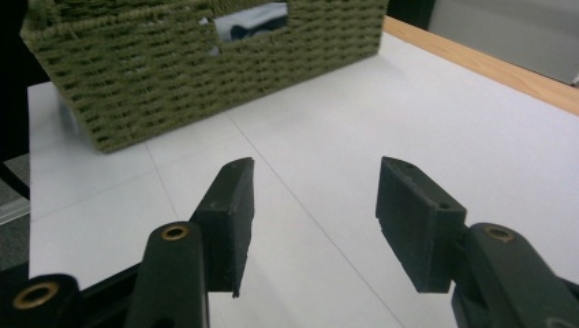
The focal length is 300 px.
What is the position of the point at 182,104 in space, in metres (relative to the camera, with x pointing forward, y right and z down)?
(0.310, -0.112, -0.062)

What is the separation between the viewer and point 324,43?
361 millimetres

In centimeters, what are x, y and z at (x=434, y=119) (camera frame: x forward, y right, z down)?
(31.8, 15.7, -4.7)

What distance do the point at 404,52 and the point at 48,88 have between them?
19.53 inches

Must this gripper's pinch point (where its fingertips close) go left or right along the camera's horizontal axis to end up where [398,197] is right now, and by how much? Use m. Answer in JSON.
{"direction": "right", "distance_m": 0.023}

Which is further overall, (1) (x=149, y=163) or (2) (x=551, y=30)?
(2) (x=551, y=30)

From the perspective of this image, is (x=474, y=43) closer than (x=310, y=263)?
No

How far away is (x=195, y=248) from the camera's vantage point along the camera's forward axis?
0.203 ft

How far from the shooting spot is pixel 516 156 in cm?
27.4

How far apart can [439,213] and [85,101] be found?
0.297 m

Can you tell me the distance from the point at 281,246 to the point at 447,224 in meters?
0.166

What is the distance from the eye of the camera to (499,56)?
1497 millimetres

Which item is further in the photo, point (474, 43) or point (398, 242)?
point (474, 43)

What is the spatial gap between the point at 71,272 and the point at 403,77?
0.397 m

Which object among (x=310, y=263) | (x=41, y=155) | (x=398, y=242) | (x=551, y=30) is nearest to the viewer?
(x=398, y=242)

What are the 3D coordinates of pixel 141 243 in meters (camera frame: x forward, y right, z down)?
(0.231, -0.115, 0.063)

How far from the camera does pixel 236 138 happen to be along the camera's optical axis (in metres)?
0.310

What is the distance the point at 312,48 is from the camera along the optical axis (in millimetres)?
356

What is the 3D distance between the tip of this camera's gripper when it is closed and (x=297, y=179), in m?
0.157

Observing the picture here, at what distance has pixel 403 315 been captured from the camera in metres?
0.187

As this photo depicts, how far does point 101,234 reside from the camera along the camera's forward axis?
23.8cm

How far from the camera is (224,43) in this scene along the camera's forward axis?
0.980 ft

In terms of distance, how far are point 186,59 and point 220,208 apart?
0.839 ft

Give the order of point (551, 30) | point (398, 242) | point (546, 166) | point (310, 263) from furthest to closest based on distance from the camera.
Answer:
point (551, 30) → point (546, 166) → point (310, 263) → point (398, 242)

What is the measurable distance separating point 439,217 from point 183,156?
0.266 m

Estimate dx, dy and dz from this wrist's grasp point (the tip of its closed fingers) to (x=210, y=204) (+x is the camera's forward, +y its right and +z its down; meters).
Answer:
(-0.039, -0.028, 0.004)

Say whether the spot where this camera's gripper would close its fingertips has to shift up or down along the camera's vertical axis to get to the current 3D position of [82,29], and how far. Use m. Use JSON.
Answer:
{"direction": "up", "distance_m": 0.112}
